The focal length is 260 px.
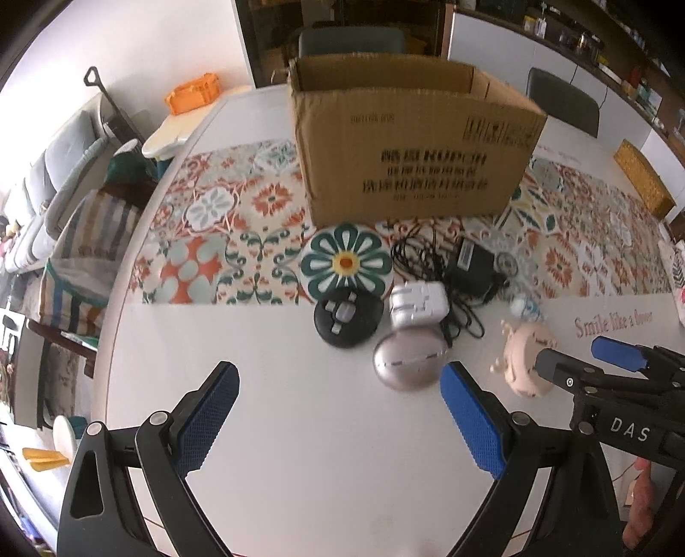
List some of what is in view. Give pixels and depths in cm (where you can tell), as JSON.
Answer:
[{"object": "woven yellow box", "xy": [642, 178]}, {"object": "open cardboard box", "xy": [410, 142], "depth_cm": 18.3}, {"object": "grey egg-shaped case", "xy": [408, 361], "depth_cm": 19.1}, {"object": "black round disc", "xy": [348, 316], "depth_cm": 21.0}, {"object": "white adapter", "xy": [418, 303], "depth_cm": 19.3}]

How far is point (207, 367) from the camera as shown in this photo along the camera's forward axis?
0.730 feet

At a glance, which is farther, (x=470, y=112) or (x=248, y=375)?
(x=248, y=375)

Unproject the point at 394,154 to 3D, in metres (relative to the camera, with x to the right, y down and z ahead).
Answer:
(0.045, -0.113, 0.194)

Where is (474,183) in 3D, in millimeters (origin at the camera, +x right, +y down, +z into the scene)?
(137, -110, 227)

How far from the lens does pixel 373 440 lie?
0.625 feet

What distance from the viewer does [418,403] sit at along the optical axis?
0.660 feet

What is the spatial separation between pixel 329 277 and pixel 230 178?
0.228m

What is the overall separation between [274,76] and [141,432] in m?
1.398

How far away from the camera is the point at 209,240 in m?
0.288

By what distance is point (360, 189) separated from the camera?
228 mm

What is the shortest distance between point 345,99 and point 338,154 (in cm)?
4.9

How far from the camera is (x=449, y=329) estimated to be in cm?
22.2

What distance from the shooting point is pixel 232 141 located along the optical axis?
0.385 metres

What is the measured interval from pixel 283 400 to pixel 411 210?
0.225m

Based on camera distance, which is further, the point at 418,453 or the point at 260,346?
the point at 260,346

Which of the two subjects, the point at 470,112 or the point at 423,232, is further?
the point at 423,232

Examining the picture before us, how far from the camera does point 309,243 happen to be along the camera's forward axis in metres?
0.276
